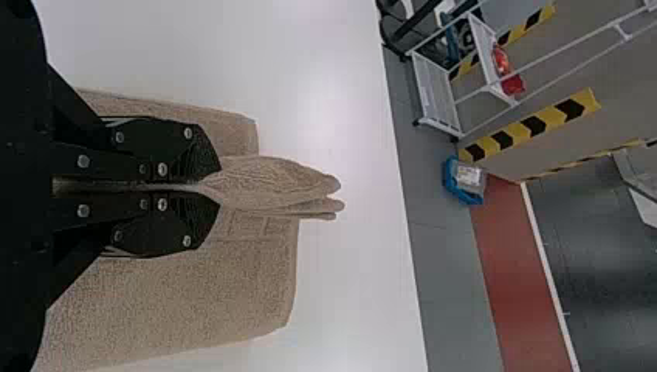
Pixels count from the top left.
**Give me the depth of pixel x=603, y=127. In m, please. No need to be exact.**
1.9 metres.

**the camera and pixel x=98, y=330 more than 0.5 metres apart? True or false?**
False.

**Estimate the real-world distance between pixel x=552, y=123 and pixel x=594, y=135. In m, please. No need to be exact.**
0.4 metres.

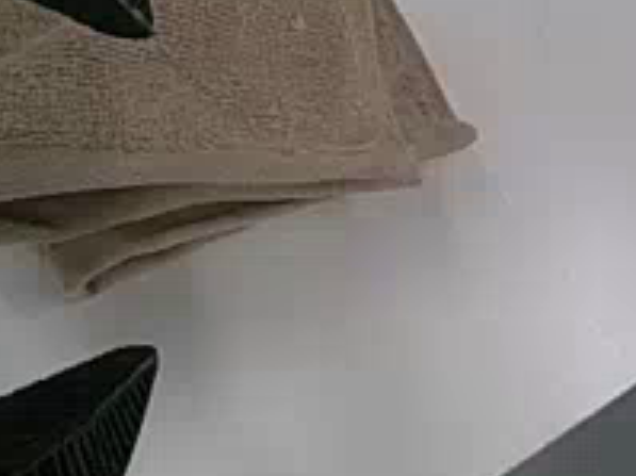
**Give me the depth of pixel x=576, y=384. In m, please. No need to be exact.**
0.3 metres.

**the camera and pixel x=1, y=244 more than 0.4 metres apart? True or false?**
False.

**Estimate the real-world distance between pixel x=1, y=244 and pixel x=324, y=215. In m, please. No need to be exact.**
0.1 metres.

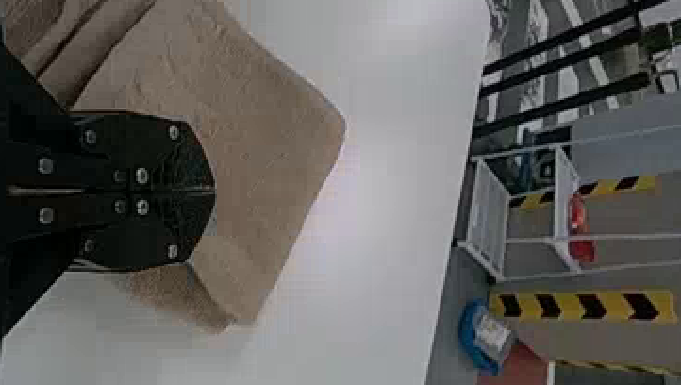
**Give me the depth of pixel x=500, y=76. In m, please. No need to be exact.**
2.8 metres.

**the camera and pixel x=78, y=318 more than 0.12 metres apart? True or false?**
True.

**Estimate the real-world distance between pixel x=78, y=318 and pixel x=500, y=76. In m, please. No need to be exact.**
3.1 metres.

